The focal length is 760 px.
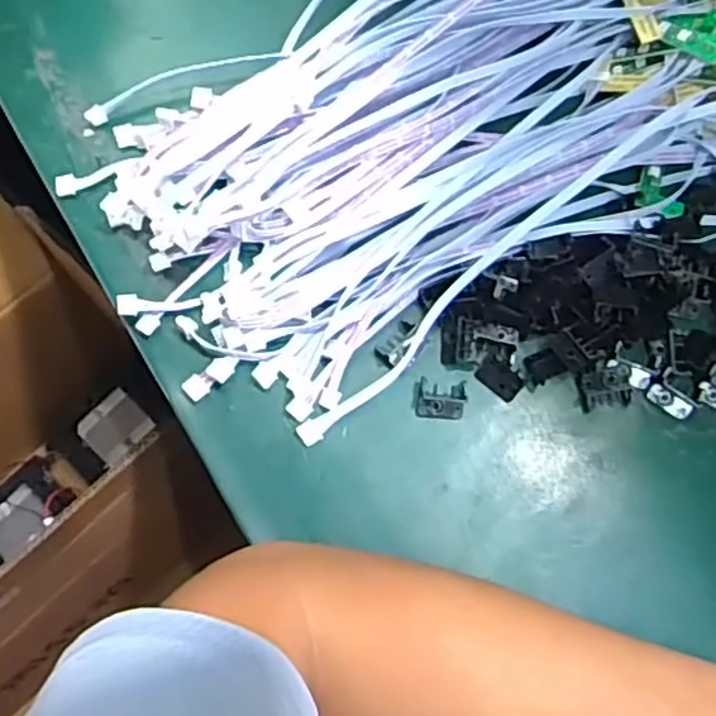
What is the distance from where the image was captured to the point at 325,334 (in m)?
0.404

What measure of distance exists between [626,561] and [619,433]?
6.5cm

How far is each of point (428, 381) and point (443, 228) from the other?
8.3cm

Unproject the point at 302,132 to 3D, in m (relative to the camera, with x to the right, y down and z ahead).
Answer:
(-0.030, -0.123, 0.415)

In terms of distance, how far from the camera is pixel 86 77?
457 mm

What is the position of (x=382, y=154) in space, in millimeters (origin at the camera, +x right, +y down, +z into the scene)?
(13, -111, 417)

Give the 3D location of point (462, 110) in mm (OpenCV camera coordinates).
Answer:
(58, -137, 423)

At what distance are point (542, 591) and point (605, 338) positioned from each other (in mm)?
135

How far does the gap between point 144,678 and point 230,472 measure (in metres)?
0.151

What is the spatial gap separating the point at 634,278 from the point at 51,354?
668 mm

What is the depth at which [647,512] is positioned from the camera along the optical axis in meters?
0.397

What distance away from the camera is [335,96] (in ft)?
1.386

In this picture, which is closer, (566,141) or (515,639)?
(515,639)

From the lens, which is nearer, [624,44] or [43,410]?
[624,44]

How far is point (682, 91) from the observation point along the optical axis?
0.429 meters

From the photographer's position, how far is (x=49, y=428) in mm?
881

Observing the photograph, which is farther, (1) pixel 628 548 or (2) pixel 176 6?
(2) pixel 176 6

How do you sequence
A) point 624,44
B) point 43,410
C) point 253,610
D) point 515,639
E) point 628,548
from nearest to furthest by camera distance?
point 253,610, point 515,639, point 628,548, point 624,44, point 43,410

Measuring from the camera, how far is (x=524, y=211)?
1.362 feet

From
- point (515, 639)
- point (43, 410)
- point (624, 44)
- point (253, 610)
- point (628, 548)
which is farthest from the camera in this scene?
point (43, 410)

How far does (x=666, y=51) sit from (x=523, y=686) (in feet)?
1.133

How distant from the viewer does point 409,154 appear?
420mm

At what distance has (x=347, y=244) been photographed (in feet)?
1.336
